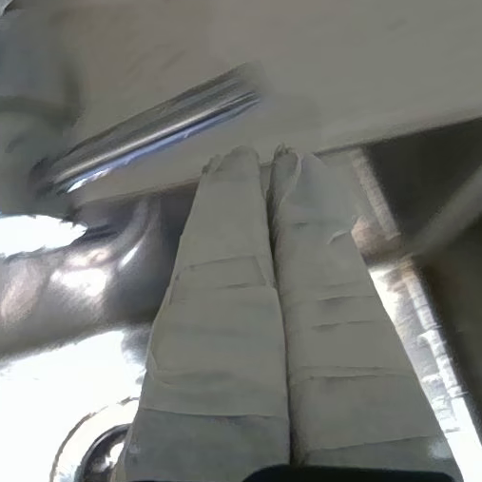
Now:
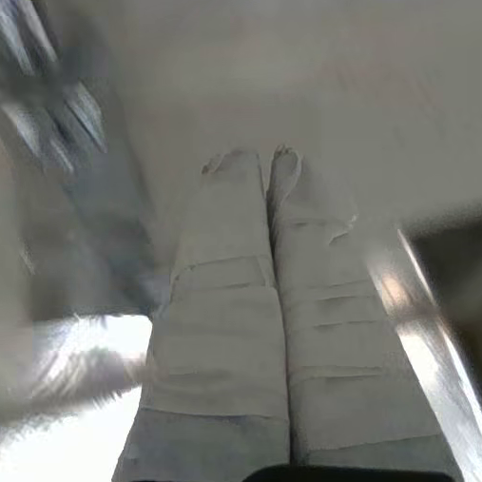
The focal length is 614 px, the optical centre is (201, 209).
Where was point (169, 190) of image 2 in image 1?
[106, 99]
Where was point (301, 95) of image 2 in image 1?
out of view
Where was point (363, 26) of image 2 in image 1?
out of view
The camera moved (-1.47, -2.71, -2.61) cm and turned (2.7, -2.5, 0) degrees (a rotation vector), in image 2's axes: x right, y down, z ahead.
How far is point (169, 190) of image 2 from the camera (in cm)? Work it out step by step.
In image 1: (106, 99)
Lens distortion: small
With the camera's turn undone = (106, 99) rotated by (-2.7, 2.5, 0) degrees = (134, 129)
Parallax in y = 129 − 190 = -61 px
Pixels from centre = 129 − 209 = -80 px
Depth = (focal length × move down − pixels from centre × move ahead) / parallax = (614 × (-2.71) − (-80) × (-2.61)) / (-61) = (-1663.94 − 208.8) / (-61) = -1872.74 / (-61) = 30.7 cm
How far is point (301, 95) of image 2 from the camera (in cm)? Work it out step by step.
In image 1: out of view, so can't triangulate
Depth by eye ≈ 31.6 cm
